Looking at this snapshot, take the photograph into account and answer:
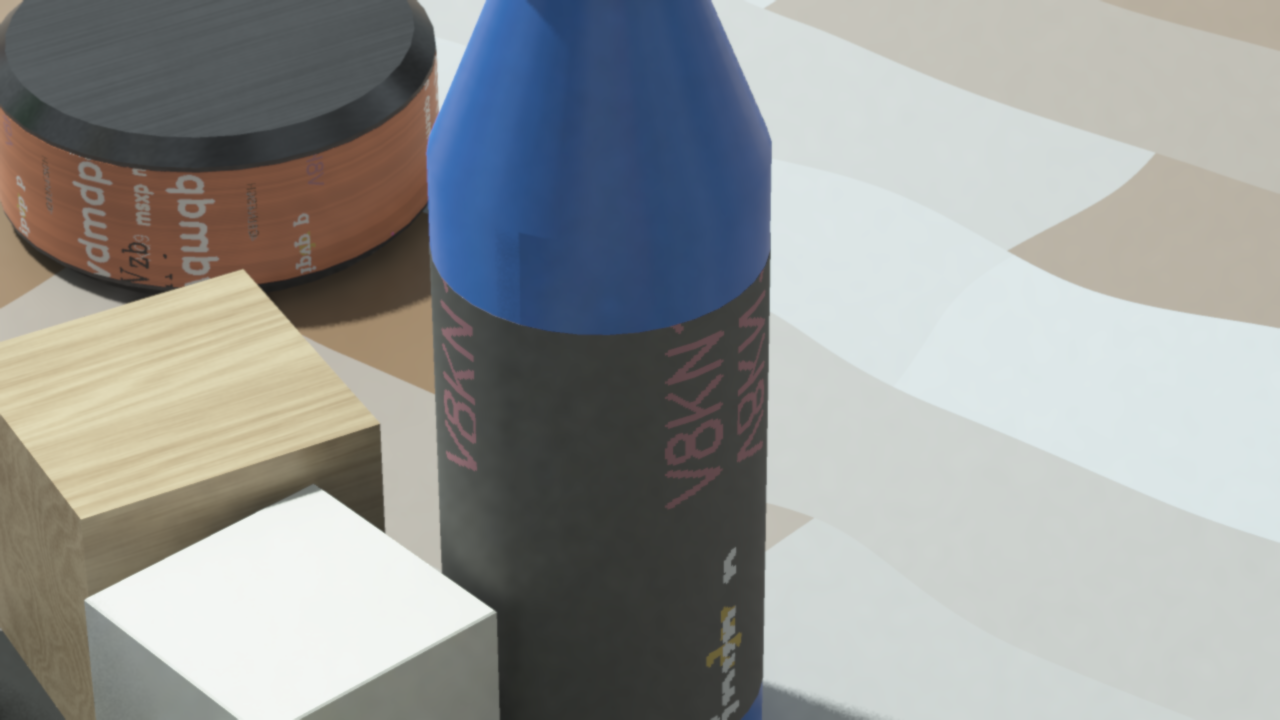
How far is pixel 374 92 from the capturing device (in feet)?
2.53

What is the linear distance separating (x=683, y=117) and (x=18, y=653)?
17.0 centimetres

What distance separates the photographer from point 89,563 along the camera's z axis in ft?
2.10

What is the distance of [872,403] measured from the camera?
74.9 centimetres

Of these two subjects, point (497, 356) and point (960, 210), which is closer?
point (497, 356)

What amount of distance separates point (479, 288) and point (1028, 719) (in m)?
0.13

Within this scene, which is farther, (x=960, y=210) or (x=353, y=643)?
(x=960, y=210)

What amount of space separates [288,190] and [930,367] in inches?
4.77

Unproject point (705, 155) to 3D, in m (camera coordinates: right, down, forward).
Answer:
(0.009, -0.029, 0.591)

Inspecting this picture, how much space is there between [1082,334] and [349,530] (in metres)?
0.18

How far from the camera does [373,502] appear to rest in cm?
66.3

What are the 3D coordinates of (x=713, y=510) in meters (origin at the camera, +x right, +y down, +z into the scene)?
(0.011, 0.022, 0.623)

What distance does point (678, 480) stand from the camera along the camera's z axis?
61.5 centimetres

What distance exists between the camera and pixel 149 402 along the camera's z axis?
0.66 metres

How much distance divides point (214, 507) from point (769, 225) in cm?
10.1

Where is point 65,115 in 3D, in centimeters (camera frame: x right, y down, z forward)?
(-10.5, -4.5, 76.5)

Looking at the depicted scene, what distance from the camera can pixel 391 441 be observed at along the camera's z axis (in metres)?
0.74

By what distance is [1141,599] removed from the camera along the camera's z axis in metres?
0.70

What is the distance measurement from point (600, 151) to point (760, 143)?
0.03 meters

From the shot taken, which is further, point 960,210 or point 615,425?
point 960,210

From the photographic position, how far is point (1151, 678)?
2.245 feet
